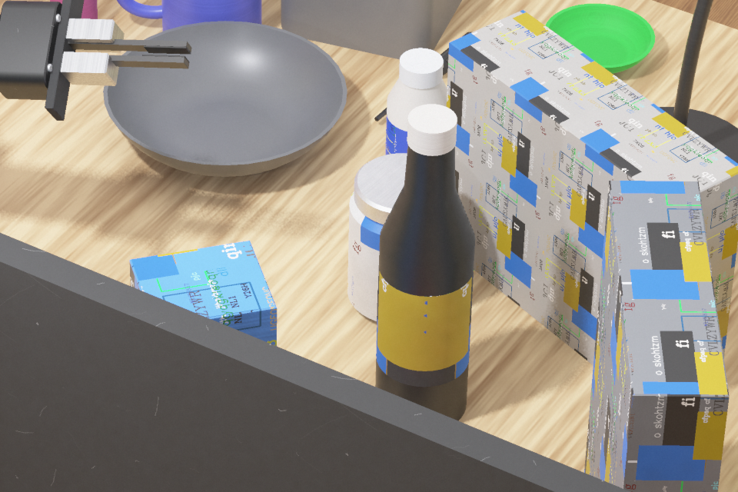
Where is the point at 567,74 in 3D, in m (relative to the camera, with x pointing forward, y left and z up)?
(2.126, -0.129, 0.111)

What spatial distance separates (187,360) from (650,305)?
0.289m

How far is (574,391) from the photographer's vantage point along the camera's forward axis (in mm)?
2143

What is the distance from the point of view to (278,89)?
2380 millimetres

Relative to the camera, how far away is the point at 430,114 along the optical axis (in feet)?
6.528

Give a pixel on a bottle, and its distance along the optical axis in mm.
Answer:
(427,274), 2025 mm

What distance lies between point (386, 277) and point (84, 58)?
0.237 meters

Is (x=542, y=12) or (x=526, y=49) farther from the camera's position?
(x=542, y=12)

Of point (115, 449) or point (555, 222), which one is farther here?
point (555, 222)

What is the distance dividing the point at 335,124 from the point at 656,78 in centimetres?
24.5

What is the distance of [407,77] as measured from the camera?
2.233 m

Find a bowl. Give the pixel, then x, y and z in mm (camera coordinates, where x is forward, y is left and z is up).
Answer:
[230,99], at (2379, 101, 107)

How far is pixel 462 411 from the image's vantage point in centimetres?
211.9

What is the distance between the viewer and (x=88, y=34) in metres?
2.072

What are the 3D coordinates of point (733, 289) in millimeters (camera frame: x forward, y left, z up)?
(2228, -249, -30)

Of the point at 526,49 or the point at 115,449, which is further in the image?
the point at 526,49

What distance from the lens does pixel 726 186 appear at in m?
2.048

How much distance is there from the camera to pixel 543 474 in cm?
161.3

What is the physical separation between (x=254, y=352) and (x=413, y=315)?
377 mm
